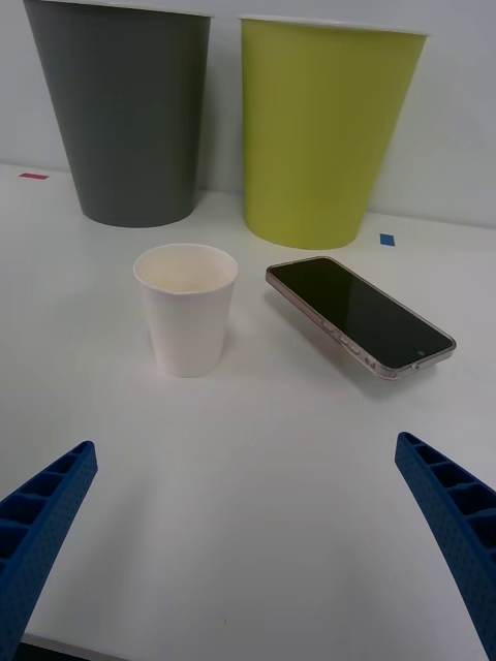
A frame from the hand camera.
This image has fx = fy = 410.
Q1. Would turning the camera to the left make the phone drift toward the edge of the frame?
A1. Yes.

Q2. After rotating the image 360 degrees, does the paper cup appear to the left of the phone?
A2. Yes.

